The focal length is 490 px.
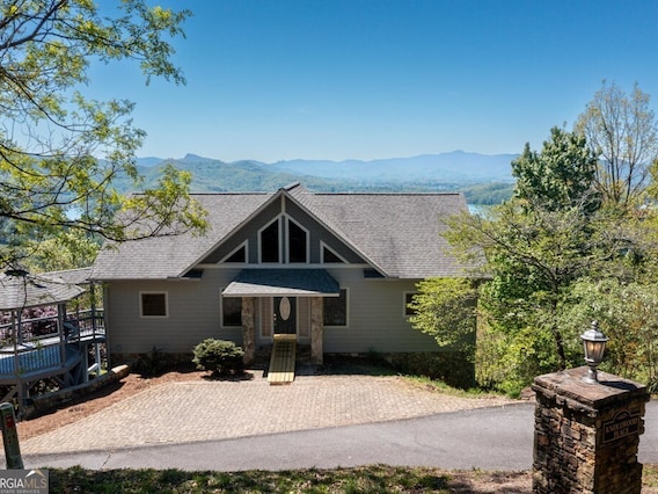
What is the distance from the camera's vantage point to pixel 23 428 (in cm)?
1447

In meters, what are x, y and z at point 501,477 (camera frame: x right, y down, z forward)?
(3.01, 4.02, 8.42)

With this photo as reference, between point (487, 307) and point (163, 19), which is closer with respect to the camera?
point (163, 19)

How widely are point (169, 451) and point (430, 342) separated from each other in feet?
37.5

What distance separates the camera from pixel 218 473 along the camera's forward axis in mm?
8751

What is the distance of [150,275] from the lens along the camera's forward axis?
1891 cm

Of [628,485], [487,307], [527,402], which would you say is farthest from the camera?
[487,307]

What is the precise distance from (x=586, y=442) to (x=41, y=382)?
60.2ft

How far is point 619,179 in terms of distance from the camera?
30610mm

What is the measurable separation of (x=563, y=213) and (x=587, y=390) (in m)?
10.4

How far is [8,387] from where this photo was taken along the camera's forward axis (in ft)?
58.0

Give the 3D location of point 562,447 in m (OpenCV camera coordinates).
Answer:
(3.16, 2.70, 6.48)

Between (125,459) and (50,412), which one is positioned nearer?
(125,459)

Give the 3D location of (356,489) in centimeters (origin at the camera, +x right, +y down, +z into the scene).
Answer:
(43, 384, 770)

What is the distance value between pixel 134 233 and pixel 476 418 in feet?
28.6

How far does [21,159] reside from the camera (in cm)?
885

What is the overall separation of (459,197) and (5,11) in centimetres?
1940

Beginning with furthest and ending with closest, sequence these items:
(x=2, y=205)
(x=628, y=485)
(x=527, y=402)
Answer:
(x=527, y=402), (x=2, y=205), (x=628, y=485)

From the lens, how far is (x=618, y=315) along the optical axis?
11422 millimetres

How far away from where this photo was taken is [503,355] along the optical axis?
15268mm

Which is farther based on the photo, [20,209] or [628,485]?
[20,209]

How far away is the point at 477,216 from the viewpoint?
15.5 m

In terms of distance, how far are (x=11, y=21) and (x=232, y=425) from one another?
1002 cm
